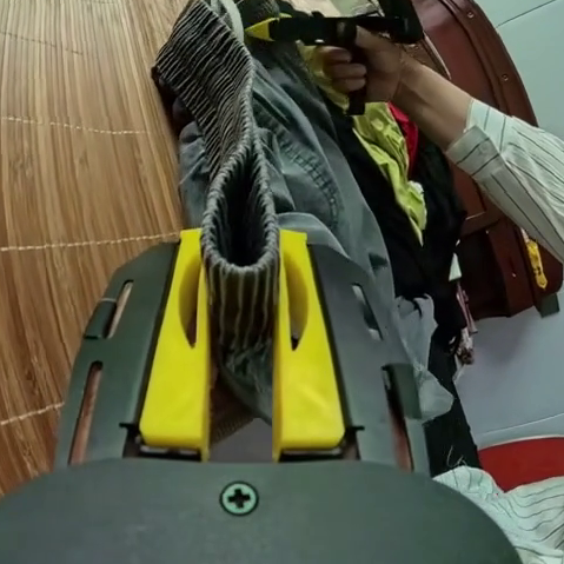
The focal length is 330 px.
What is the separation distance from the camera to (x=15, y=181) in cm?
12.2

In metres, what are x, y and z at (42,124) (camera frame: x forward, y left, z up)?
(0.138, 0.131, 0.085)

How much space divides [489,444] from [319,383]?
1.847 metres

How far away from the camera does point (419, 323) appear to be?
19.11 inches

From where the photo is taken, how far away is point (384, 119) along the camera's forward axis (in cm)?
62.0

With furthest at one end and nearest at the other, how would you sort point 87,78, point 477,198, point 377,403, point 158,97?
point 477,198 > point 158,97 > point 87,78 > point 377,403

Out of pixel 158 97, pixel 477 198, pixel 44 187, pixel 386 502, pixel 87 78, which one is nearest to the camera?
pixel 386 502

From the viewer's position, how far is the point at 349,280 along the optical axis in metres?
0.100

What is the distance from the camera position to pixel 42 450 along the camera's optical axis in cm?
10.6

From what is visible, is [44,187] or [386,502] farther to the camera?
[44,187]

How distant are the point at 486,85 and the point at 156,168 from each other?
1.593m

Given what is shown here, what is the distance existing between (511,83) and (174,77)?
63.23 inches

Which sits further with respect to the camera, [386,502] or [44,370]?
[44,370]

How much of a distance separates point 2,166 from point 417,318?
0.522 metres

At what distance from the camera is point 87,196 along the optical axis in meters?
0.155

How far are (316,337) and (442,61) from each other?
157.3 centimetres

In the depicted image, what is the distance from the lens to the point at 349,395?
74 mm

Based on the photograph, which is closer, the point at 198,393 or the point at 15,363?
the point at 198,393

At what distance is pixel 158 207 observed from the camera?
193mm

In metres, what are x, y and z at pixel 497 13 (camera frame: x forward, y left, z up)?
(1.069, -1.102, 1.214)

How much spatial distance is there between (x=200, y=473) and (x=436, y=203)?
866 millimetres

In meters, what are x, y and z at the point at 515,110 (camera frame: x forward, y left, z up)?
(1.134, -1.052, 0.698)

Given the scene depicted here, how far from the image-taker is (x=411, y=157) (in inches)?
29.77
